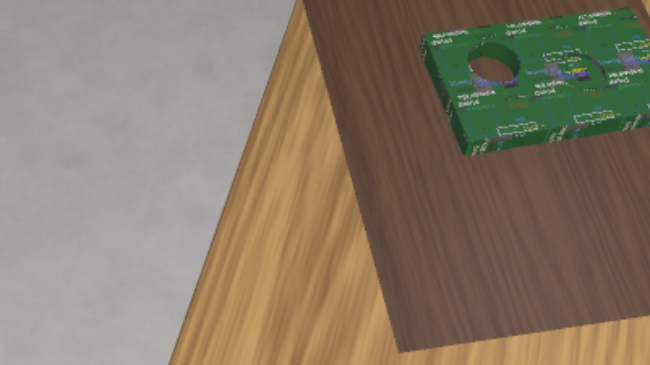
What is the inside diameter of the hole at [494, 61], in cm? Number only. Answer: 4.7
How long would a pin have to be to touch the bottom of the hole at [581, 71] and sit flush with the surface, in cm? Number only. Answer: 0.5
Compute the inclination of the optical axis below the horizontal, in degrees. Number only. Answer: 54
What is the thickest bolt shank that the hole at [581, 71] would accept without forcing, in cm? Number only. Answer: 4.5
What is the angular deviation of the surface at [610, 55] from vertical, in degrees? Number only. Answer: 90
